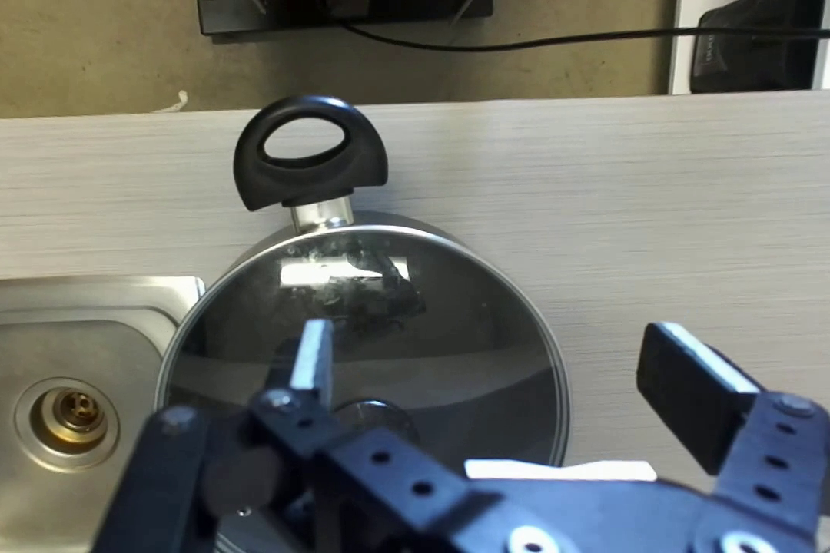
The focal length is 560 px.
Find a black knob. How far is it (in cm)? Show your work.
Location: (313, 179)
Endpoints: (234, 163), (378, 134)
Size in pixels = sqrt((378 - 234)**2 + (163 - 134)**2) = 147 px
Actual size ~ 7.7 cm
Depth = focal length * actual size / size in pixels = 560 * 7.7 / 147 = 29.3 cm
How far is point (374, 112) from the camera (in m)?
0.393
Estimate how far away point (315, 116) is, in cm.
28.9
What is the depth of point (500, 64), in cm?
127.7
